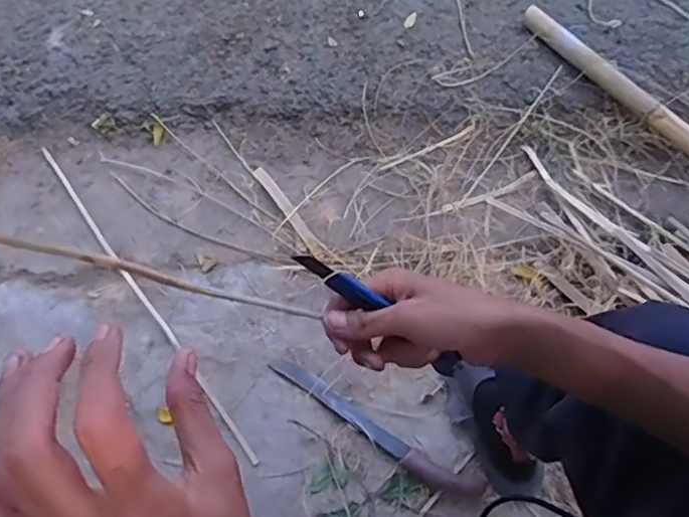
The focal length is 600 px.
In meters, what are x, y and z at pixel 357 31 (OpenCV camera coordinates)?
(0.033, -0.569, 1.510)

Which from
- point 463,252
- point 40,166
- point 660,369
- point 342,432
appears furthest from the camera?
point 40,166

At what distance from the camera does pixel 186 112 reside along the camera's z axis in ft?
4.626

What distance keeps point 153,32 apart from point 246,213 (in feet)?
1.888

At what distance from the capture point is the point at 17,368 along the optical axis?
0.897ft

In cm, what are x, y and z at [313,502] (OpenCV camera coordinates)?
(-5.0, 38.9, 96.2)

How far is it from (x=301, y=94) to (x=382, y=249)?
449 millimetres

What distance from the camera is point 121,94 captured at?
4.660 ft

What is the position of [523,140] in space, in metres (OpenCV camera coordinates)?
(0.417, -0.275, 1.396)

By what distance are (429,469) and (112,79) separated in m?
1.123

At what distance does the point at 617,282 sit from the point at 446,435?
46.7 cm

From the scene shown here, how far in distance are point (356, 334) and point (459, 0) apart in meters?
1.383

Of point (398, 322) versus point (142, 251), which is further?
point (142, 251)

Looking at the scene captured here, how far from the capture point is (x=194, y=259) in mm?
1247

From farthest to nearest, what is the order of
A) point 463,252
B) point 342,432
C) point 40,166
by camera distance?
point 40,166 > point 463,252 > point 342,432

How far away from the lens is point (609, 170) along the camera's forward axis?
136.7cm

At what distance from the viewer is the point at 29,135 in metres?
1.391

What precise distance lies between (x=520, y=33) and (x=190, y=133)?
0.853 meters

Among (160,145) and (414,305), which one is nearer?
(414,305)

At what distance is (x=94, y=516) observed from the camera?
9.87 inches

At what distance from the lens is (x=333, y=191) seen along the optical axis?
4.377 feet

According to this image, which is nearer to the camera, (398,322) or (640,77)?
(398,322)

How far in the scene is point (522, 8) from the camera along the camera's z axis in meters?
1.563
